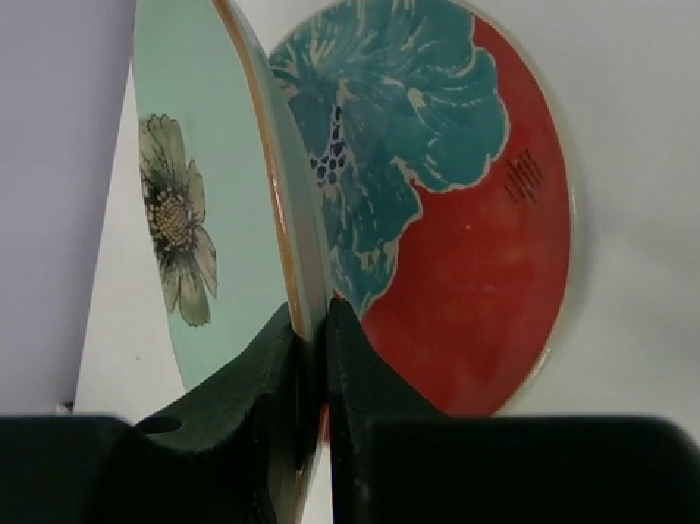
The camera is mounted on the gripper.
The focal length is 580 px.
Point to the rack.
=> Not in the image
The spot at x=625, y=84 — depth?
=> Around 200 mm
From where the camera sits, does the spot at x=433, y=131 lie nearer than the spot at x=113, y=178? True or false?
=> True
